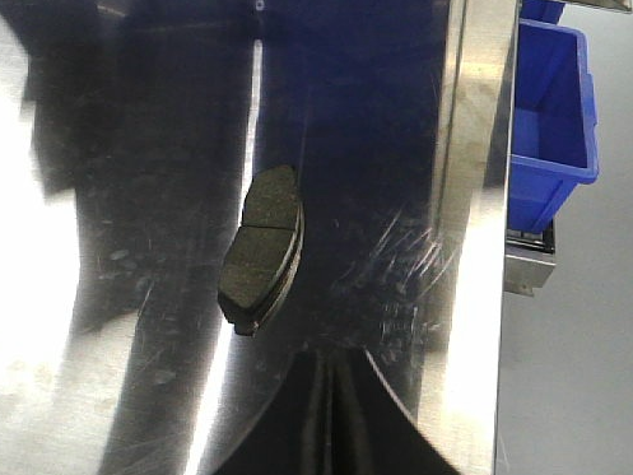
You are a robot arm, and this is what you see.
How far from the camera would you say the surface at (153, 234) is?
=> 370 mm
Which would the camera see as farther away: the surface at (26, 32) or the surface at (525, 350)?
=> The surface at (525, 350)
Camera-to-surface at (219, 70) range?
=> 456 mm
the depth at the surface at (292, 94)?
=> 434 mm
